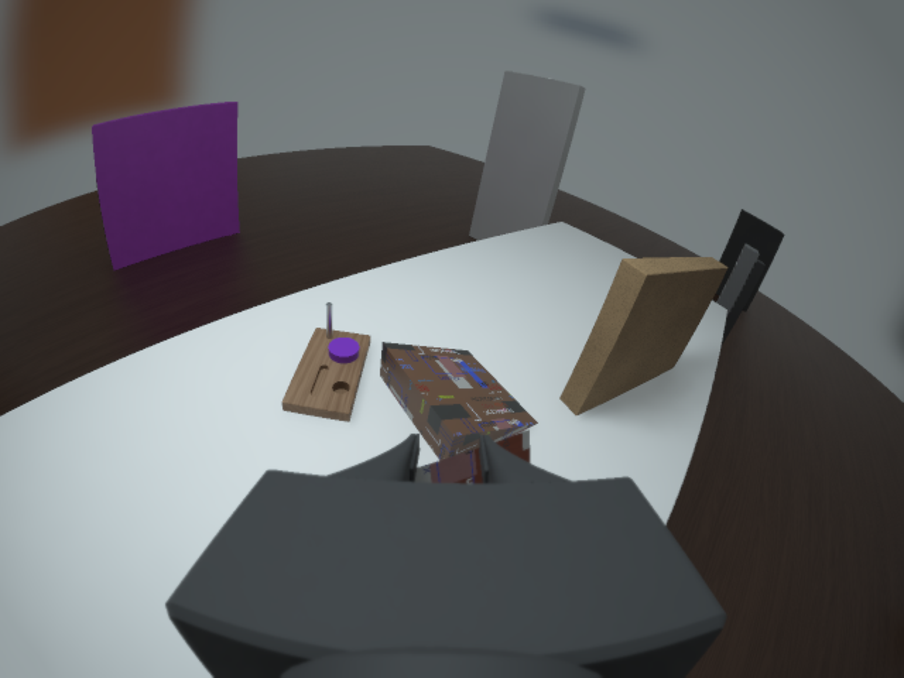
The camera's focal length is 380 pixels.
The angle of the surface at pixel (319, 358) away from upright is 89 degrees.
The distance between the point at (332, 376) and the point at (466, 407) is 5 inches.
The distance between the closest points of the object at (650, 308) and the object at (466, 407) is 2 inches.
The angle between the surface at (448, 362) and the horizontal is 21 degrees.
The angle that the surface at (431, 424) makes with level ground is 90 degrees.
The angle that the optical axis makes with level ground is 36 degrees.
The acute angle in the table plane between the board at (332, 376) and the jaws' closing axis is 89 degrees.
